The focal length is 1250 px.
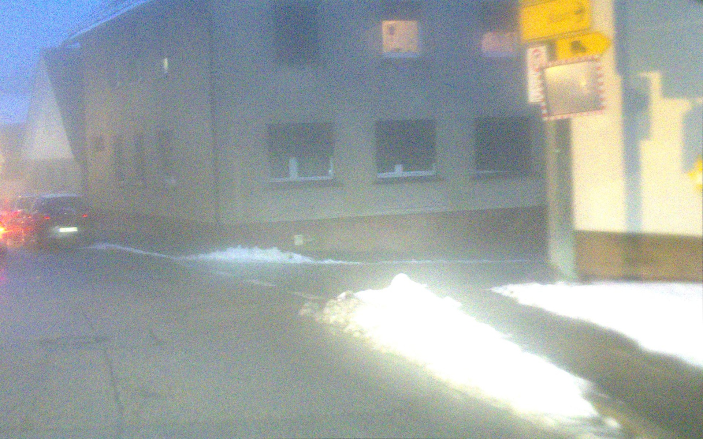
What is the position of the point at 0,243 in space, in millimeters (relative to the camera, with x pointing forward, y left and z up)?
(31243, 8678, -705)

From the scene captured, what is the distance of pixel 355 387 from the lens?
33.0ft

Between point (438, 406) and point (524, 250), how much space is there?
2430cm

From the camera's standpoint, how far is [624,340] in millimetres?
11276

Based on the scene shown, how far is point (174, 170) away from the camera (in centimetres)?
3523

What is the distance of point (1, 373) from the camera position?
10995 mm

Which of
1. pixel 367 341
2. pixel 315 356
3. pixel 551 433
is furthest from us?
pixel 367 341

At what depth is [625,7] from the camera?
1520 cm

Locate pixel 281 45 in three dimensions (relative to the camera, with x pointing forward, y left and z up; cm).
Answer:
(3020, 163, 405)

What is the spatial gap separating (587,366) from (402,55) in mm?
22211

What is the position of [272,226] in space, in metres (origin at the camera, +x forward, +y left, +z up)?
(30.33, 1.86, -0.27)

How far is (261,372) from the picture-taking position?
11.0 meters

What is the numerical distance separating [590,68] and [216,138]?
56.2ft

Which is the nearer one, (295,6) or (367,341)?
(367,341)

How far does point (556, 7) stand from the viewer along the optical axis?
627 inches

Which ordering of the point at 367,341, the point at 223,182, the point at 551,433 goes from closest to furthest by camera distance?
1. the point at 551,433
2. the point at 367,341
3. the point at 223,182

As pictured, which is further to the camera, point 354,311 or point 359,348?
point 354,311

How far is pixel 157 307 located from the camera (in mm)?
17195

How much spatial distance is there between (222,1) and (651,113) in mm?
15690

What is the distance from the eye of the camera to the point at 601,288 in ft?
49.9

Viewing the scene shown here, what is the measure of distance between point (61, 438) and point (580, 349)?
195 inches

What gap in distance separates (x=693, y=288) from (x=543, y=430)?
637 centimetres

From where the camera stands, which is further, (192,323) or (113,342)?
(192,323)
